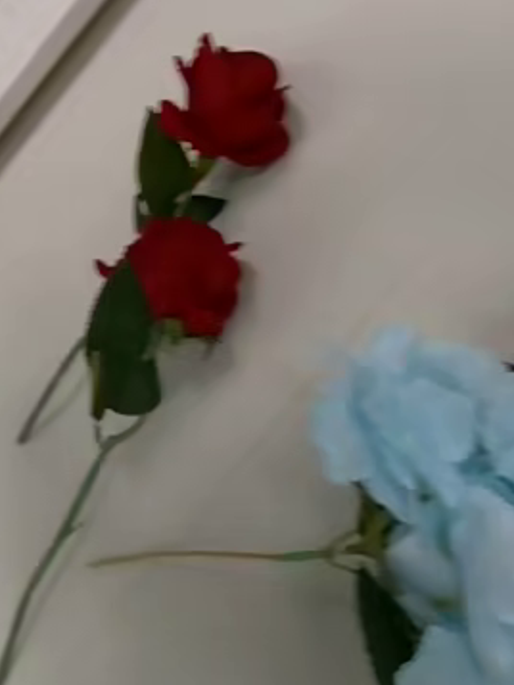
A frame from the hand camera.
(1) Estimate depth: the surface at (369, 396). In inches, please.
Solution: Estimated at 11.2 in.
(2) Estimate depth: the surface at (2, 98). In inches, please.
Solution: Estimated at 27.0 in.
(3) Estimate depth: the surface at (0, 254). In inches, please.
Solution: Estimated at 25.6 in.
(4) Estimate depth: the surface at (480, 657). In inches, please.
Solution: Estimated at 9.9 in.
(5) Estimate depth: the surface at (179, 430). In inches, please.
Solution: Estimated at 17.7 in.
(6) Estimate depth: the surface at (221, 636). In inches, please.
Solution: Estimated at 14.8 in.
